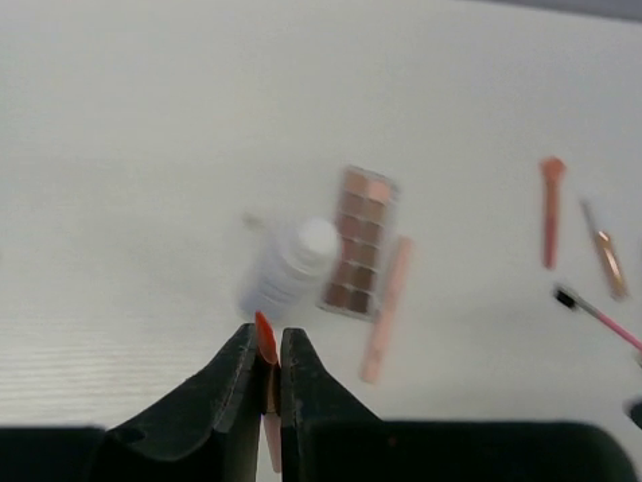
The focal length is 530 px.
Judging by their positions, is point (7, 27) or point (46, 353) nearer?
point (46, 353)

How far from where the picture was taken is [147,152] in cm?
42.3

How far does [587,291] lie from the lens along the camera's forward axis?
516 millimetres

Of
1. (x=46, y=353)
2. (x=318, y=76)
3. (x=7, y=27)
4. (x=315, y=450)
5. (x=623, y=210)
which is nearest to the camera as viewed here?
(x=315, y=450)

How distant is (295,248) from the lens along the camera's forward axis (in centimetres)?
27.6

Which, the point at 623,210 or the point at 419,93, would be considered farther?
the point at 623,210

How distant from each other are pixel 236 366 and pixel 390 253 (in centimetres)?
35.7

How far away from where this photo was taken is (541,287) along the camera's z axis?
1.643 feet

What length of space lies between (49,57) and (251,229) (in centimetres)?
21.5

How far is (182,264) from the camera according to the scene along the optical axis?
0.403m

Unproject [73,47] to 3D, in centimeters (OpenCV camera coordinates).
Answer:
(-20.5, -15.9, 43.3)

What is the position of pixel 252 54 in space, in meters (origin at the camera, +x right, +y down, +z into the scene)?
(-0.063, -0.168, 0.485)

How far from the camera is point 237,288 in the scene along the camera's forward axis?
0.410m

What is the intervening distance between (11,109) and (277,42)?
23.6cm

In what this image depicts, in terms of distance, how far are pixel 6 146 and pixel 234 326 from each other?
0.221 m

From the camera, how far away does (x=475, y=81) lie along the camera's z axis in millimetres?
558

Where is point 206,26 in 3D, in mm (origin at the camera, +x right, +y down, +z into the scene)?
(-103, -192, 480)

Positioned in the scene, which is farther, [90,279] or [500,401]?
[500,401]

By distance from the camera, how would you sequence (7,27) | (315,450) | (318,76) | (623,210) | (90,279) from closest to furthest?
(315,450)
(90,279)
(7,27)
(318,76)
(623,210)

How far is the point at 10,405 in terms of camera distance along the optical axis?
335 millimetres

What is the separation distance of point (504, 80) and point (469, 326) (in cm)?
27.3

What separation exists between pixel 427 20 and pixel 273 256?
0.386 metres

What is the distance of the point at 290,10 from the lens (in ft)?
1.687
